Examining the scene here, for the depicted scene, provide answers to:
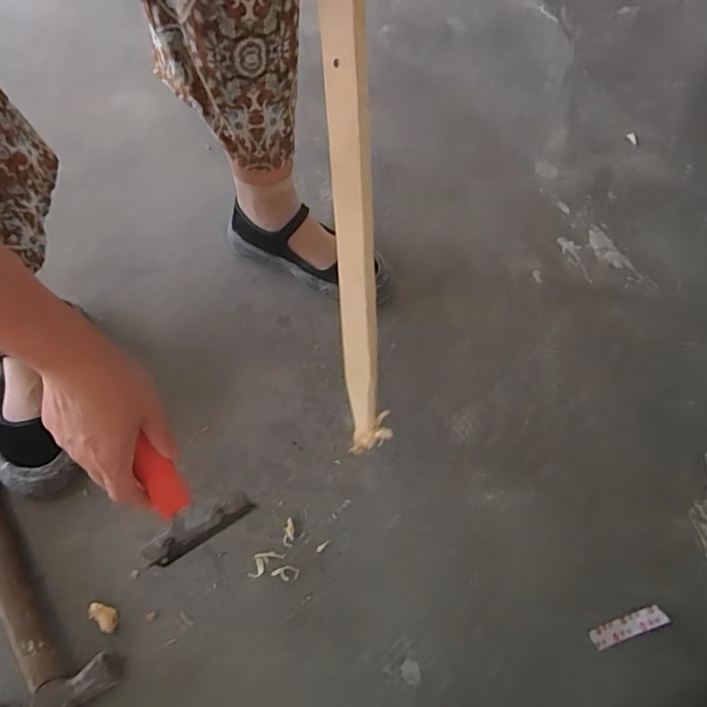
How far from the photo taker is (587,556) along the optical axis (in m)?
0.515

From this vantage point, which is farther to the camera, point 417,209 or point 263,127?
point 417,209

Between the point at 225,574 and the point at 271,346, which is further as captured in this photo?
the point at 271,346

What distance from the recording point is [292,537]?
0.514 metres

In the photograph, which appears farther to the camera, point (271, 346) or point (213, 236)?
point (213, 236)

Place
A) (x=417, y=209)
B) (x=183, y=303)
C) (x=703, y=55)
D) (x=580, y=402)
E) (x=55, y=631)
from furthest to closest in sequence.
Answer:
(x=703, y=55), (x=417, y=209), (x=183, y=303), (x=580, y=402), (x=55, y=631)

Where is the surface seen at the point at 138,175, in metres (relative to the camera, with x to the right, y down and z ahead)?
(-0.354, -0.292, 0.818)

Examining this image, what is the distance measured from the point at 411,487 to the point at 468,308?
26.0 centimetres

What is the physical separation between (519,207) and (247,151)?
43.6 centimetres

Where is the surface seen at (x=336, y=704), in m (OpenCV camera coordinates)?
(-0.015, 0.311, 0.442)

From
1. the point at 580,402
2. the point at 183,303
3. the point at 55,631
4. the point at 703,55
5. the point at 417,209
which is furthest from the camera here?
the point at 703,55

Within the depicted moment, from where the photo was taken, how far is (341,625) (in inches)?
18.68

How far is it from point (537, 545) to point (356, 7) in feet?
1.672

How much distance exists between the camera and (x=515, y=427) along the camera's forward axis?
58.4cm

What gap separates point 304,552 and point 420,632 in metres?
0.134

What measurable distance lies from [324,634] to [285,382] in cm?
27.7

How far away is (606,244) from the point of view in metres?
0.733

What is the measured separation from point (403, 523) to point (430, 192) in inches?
20.11

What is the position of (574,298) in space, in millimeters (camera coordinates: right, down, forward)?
(302, -76, 681)

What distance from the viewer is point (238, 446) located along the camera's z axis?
562 millimetres

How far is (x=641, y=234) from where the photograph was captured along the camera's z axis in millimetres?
729

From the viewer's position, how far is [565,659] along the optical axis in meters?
0.458

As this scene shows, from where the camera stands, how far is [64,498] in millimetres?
534
